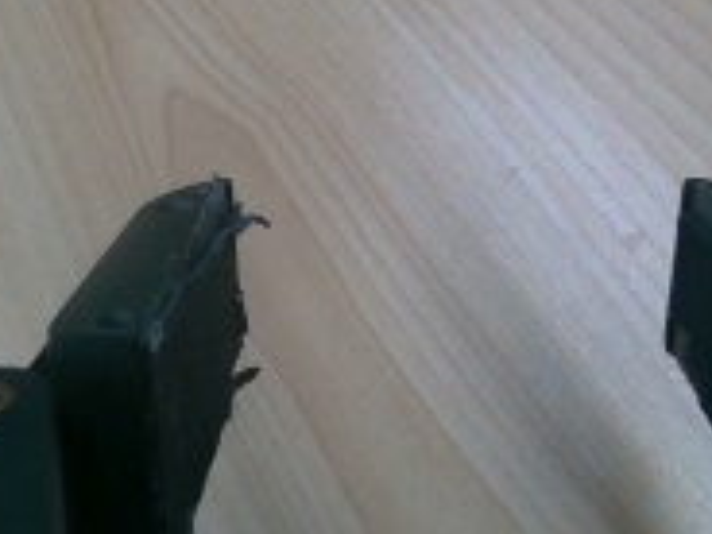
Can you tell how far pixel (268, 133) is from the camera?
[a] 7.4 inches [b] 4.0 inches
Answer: [a]
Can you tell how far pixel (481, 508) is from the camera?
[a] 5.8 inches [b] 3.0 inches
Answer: [a]
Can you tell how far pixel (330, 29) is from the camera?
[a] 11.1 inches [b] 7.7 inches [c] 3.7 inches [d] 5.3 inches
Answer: [b]
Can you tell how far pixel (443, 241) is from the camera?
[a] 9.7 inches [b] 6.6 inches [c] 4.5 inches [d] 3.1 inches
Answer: [b]
